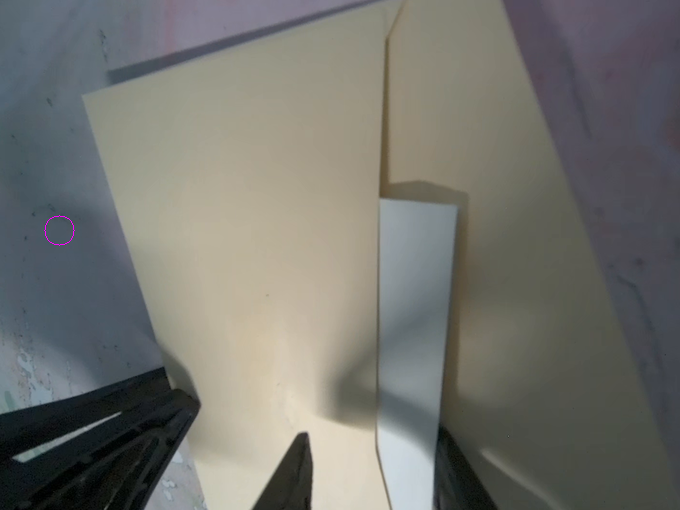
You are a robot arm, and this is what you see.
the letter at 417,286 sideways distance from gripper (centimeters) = right: 1.4
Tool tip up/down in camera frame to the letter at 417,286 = up
